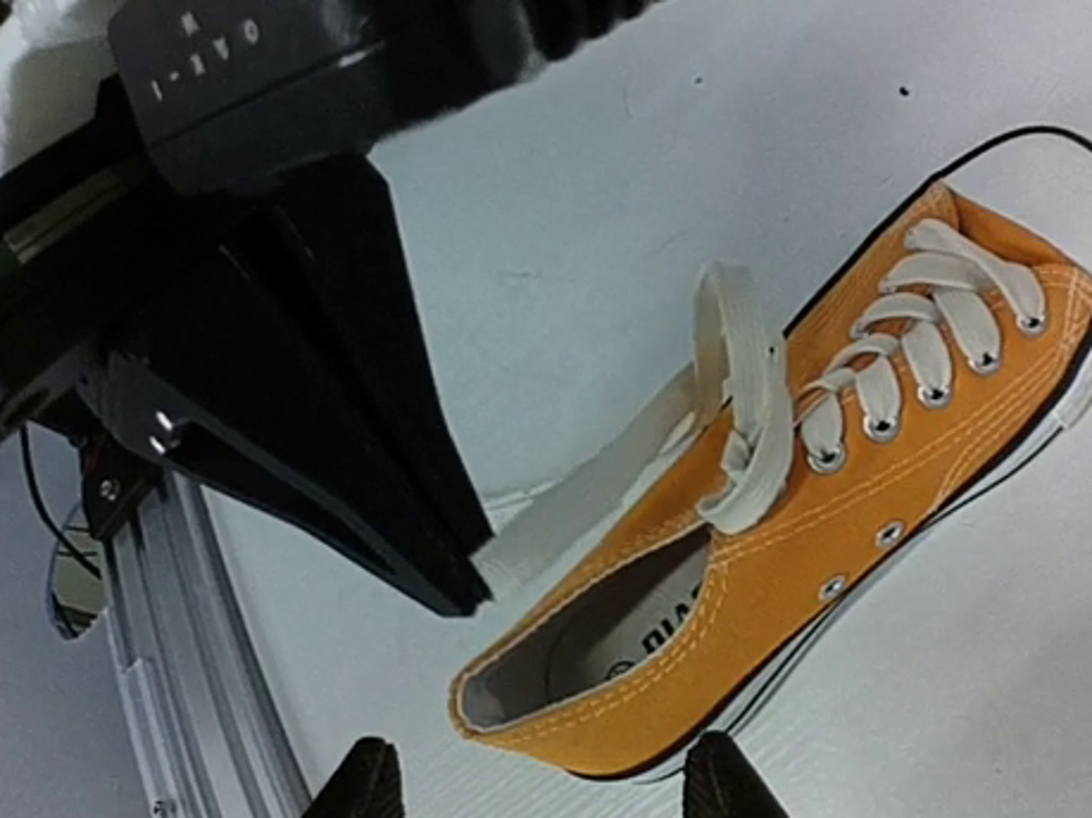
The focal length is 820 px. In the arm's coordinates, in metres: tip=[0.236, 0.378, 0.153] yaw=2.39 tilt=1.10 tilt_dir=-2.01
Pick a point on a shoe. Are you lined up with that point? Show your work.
Shoe: at (959, 341)
Spot straight below the gripper: (828, 768)
Gap right in the image ~ 0.061 m
Gap up in the image ~ 0.097 m
Image right, in the arm's axes = (cos(yaw), sin(yaw)) = (cos(2.39), sin(2.39)) = (-0.731, 0.683)
Image up, in the arm's axes = (-sin(yaw), cos(yaw)) = (-0.683, -0.731)
Move = gap right * image right + gap up * image up = 0.061 * (-0.731, 0.683) + 0.097 * (-0.683, -0.731) = (-0.111, -0.029) m
Target = tip + move = (0.236, 0.378) + (-0.111, -0.029) = (0.125, 0.349) m
Length of the move = sqrt((-0.111)**2 + (-0.029)**2) = 0.115 m
Lined up (within 0.02 m)? 0.115 >= 0.02, so no
